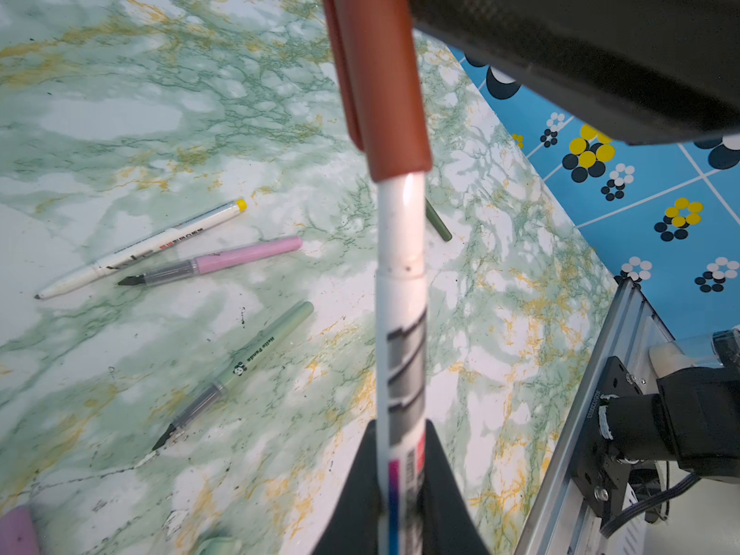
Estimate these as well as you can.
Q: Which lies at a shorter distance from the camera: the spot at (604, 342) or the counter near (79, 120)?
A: The counter near (79, 120).
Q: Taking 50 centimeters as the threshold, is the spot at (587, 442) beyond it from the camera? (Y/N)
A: N.
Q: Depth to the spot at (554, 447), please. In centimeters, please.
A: 32.5 centimeters.
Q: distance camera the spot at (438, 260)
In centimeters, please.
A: 34.9 centimeters.
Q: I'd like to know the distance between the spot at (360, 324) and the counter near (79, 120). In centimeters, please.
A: 25.3 centimeters.
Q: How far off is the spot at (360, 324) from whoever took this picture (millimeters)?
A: 278 millimeters.
